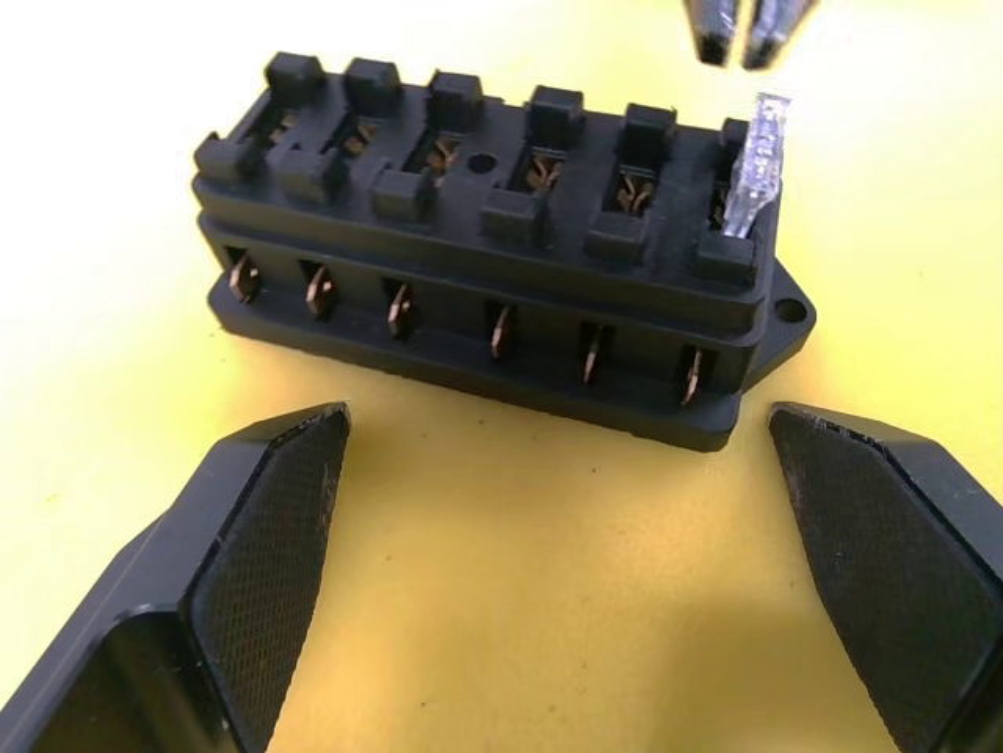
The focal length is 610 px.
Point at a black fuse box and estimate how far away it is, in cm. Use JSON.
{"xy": [535, 258], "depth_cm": 8.4}
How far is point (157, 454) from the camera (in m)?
0.104
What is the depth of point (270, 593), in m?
0.071
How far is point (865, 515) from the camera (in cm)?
7.5
